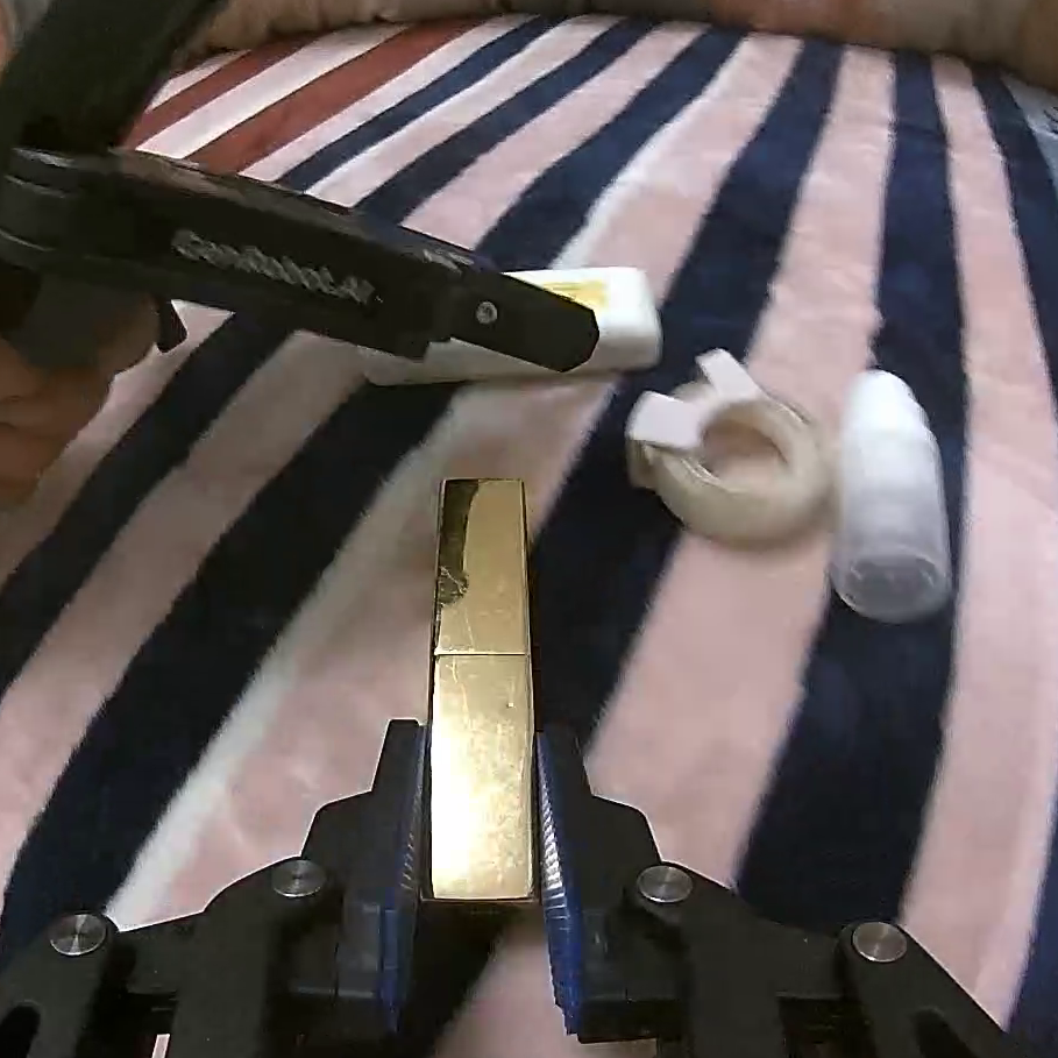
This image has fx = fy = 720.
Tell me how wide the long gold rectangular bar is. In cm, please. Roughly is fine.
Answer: 2 centimeters
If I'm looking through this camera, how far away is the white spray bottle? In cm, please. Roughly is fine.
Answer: 13 centimeters
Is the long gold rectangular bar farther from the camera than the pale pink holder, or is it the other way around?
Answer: the pale pink holder
